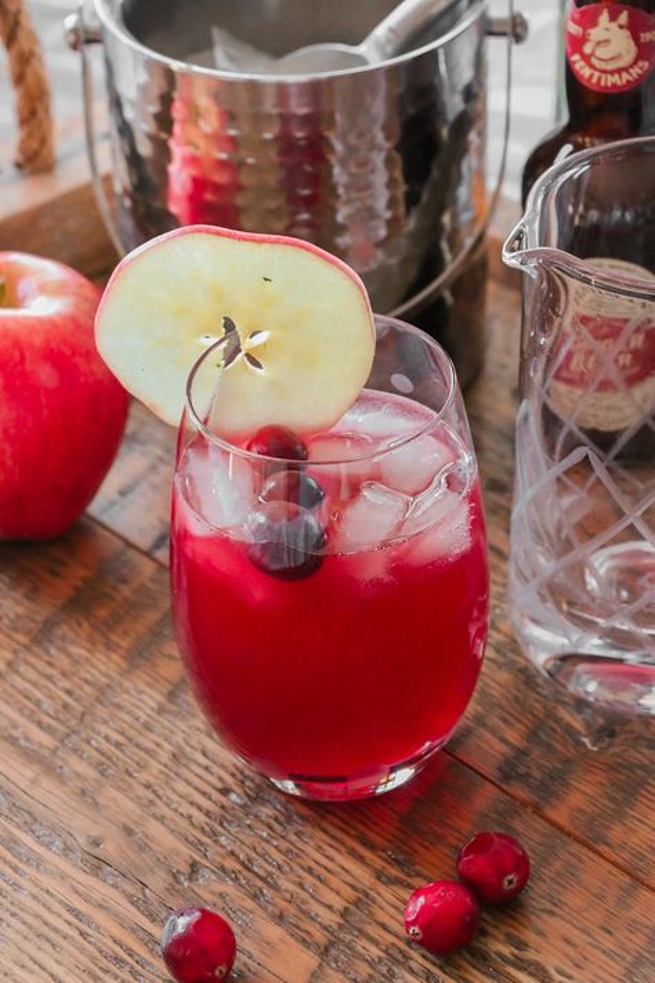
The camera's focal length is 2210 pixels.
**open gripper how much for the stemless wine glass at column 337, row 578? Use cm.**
8.4 centimetres, roughly.

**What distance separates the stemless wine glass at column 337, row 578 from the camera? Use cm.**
It's roughly 57.4 centimetres from the lens.

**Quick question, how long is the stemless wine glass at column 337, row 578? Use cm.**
Best guess, 12.8 centimetres.

